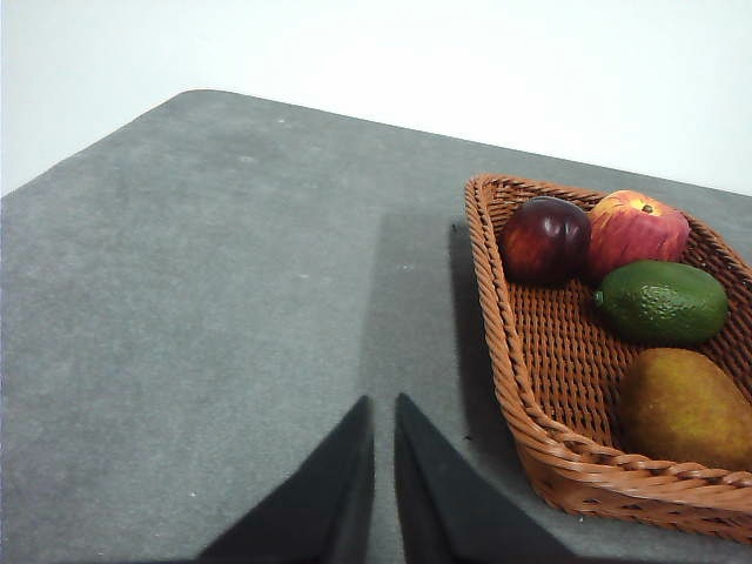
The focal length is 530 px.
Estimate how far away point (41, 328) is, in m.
0.28
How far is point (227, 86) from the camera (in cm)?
68.6
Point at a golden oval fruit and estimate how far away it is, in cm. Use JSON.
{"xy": [684, 408], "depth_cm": 24.7}
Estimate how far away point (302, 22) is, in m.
0.64
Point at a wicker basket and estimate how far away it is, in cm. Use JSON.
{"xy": [507, 354], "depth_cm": 24.4}
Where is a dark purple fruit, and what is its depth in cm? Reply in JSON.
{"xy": [546, 239], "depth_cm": 36.5}
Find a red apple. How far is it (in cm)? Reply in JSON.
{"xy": [636, 230], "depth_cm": 36.7}
